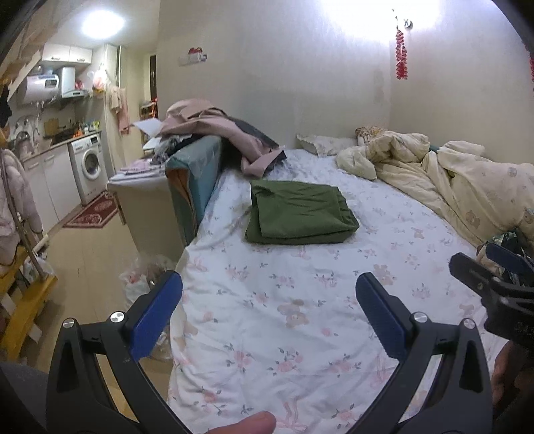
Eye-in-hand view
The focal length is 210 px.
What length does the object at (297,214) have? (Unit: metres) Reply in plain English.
The longest measurement of the object at (297,214) is around 0.308 m.
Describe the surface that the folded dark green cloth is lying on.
A white floral bedsheet
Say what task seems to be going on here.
Folding cloth or tidying the bed
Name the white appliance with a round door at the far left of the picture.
A washing machine
